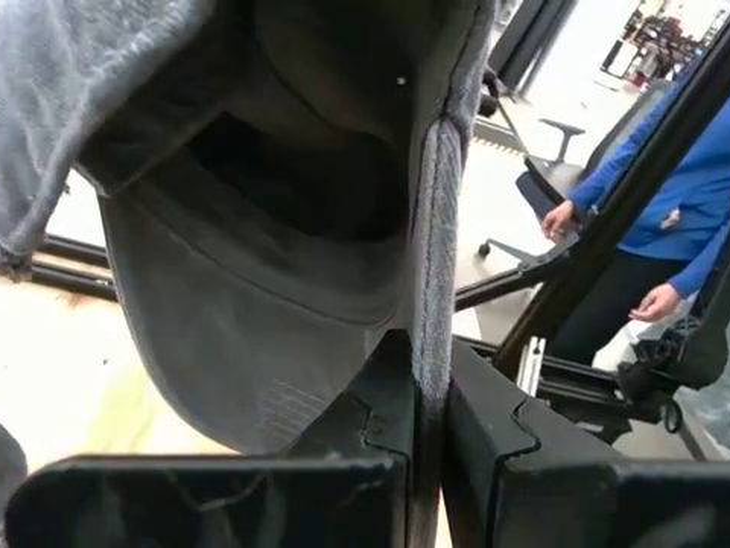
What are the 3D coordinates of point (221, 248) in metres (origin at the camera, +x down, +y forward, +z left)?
(-0.009, 0.174, 0.050)

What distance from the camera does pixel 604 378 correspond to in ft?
2.563

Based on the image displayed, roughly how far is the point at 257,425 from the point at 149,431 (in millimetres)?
409

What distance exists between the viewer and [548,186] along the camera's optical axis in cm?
228.5

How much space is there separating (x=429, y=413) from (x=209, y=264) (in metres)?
0.116

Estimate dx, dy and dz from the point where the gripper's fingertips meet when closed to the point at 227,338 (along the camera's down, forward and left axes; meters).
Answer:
(0.003, 0.063, 0.060)

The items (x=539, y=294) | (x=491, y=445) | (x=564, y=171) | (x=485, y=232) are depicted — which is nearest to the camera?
(x=491, y=445)

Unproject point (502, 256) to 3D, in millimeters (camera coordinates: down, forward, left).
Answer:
(-98, 2748, -773)

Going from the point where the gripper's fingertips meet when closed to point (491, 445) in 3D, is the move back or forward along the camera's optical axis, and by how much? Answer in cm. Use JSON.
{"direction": "back", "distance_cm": 4.7}

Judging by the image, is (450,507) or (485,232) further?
(485,232)

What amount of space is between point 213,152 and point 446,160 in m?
0.120

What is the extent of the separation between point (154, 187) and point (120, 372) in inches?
18.16

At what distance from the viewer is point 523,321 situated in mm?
654

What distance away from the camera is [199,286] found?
0.172m

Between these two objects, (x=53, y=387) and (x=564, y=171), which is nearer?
(x=53, y=387)

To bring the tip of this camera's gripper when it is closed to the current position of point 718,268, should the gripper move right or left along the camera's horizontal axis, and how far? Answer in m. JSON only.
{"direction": "right", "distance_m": 0.488}

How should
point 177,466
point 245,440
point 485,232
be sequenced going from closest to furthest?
point 177,466, point 245,440, point 485,232

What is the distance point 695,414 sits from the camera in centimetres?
235.8

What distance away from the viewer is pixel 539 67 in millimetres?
3688

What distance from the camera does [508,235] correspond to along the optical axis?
2.934 metres

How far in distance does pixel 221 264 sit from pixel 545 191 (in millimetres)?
2341

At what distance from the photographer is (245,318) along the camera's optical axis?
6.78 inches

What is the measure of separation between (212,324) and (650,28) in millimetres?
4615

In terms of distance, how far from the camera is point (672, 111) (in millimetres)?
478

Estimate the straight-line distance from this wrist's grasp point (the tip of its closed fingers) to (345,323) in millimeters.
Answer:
58

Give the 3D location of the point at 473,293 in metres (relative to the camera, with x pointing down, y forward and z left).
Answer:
(0.026, 0.662, -0.147)

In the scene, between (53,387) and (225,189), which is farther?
(53,387)
